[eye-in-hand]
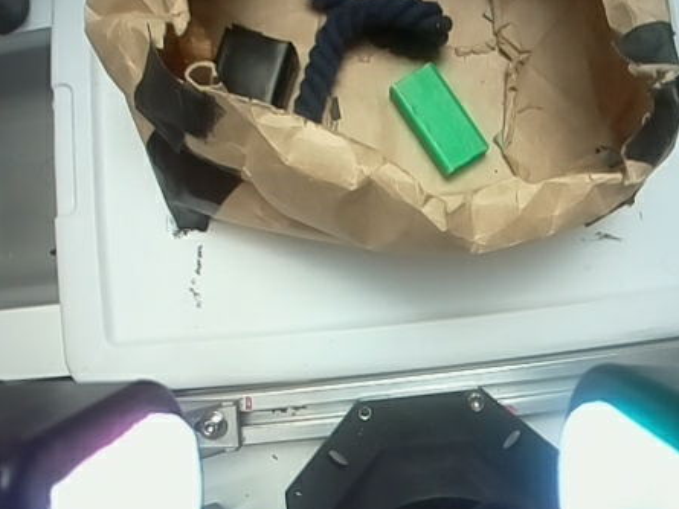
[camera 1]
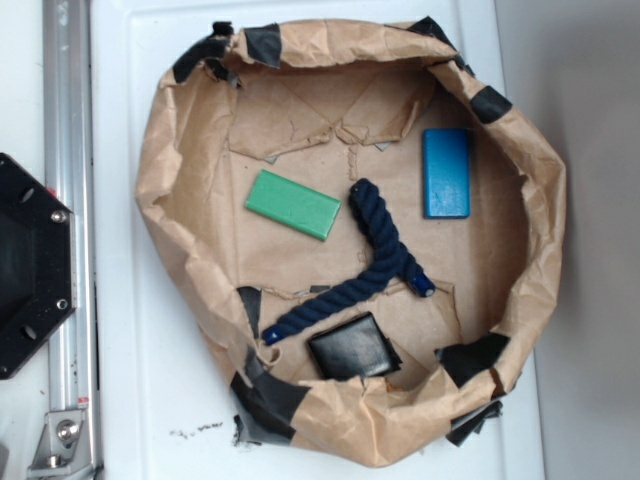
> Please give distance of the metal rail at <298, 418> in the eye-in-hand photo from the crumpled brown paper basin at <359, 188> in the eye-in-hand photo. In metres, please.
0.168 m
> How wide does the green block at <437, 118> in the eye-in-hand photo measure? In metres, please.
0.032 m
